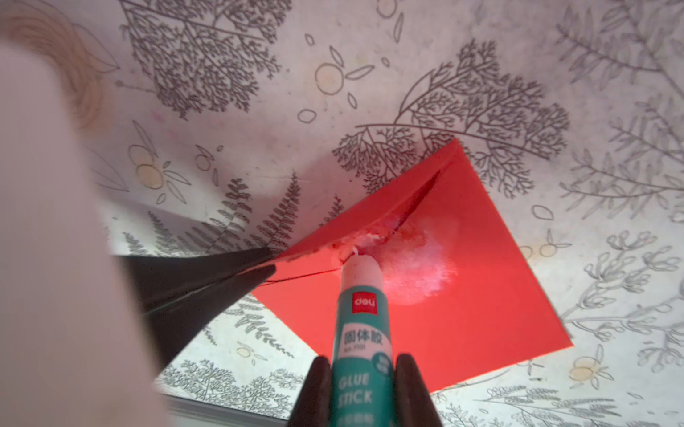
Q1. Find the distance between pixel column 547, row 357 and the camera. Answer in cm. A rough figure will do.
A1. approx. 15 centimeters

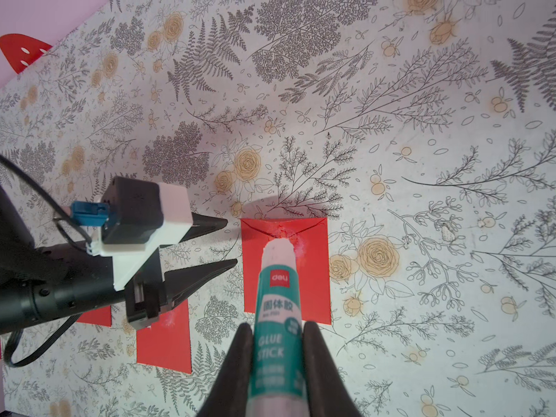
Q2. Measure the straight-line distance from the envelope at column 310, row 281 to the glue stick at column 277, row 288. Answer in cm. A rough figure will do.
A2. approx. 18 centimeters

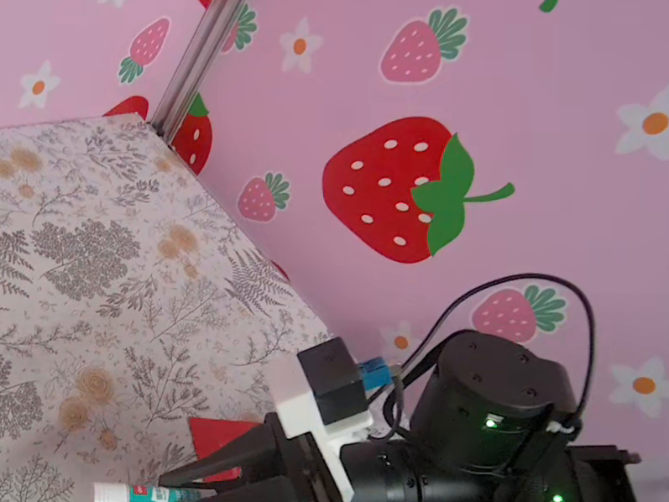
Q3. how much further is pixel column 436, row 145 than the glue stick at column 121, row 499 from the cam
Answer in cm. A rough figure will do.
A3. approx. 45 centimeters

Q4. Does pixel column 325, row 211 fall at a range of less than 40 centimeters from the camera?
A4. no

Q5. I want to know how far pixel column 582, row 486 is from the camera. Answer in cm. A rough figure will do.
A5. approx. 37 centimeters

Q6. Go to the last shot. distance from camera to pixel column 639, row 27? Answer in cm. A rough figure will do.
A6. approx. 68 centimeters

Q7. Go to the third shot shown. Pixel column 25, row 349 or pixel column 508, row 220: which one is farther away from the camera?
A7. pixel column 508, row 220

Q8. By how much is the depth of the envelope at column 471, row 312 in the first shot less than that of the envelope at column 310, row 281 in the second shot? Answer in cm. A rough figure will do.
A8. 13 centimeters

